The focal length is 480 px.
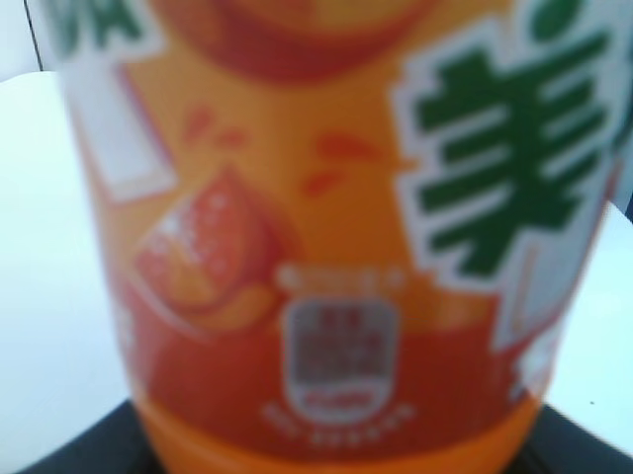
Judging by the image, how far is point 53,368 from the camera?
0.646 feet

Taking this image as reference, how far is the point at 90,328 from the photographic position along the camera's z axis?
0.696ft

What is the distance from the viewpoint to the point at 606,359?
198 mm

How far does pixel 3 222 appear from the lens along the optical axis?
25.9 centimetres

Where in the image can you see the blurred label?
(325, 247)

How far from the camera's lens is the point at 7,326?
0.686ft

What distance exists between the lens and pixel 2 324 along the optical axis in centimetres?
21.0

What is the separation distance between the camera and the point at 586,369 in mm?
193
